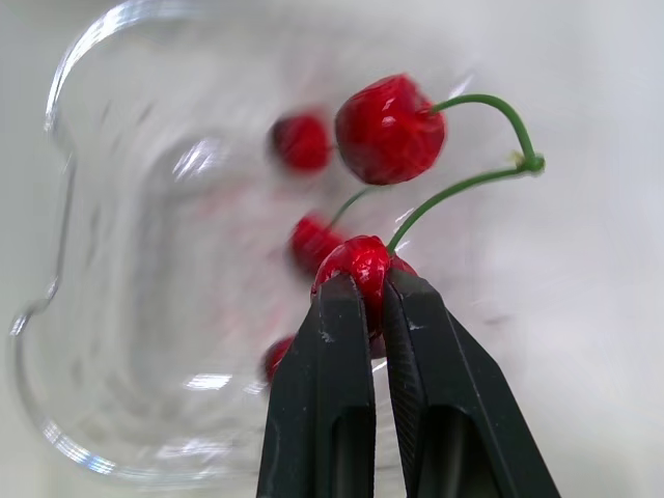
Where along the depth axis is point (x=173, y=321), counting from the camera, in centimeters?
19.4 centimeters
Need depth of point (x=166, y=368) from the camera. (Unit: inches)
7.5 inches
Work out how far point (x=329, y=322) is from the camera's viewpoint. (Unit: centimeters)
7.2 centimeters
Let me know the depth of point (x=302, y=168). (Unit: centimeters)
19.9 centimeters
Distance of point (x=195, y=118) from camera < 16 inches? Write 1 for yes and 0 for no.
1
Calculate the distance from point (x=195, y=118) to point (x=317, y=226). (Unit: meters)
0.087 meters
